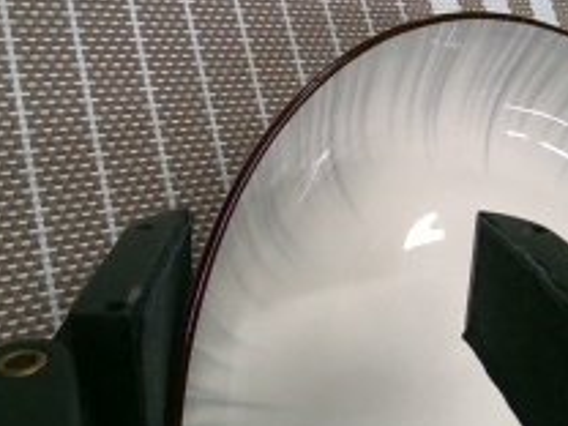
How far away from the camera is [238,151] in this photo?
12.9cm

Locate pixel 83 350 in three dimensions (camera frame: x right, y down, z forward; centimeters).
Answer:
(-2.3, 1.6, 6.7)

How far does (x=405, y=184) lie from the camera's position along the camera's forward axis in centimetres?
13.6

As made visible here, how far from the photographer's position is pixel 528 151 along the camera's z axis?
0.15 meters

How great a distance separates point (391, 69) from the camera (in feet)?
0.40

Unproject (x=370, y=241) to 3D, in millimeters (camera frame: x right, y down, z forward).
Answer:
(19, 6, 130)

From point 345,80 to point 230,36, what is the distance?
4.3 centimetres

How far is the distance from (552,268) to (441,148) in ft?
0.22

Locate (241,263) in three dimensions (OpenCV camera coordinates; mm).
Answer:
(-7, 8, 97)

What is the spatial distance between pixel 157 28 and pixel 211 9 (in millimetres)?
15

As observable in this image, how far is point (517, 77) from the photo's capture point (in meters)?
0.14

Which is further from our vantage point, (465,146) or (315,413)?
(465,146)

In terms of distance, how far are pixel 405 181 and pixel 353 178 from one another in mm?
16

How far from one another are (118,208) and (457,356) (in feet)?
0.27

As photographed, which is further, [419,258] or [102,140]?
[419,258]

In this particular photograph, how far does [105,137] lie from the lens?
0.380 ft

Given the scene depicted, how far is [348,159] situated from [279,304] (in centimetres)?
3.4

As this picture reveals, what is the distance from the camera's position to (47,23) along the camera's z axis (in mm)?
116

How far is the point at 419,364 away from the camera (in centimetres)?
13.1

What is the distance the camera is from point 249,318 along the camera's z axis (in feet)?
0.36
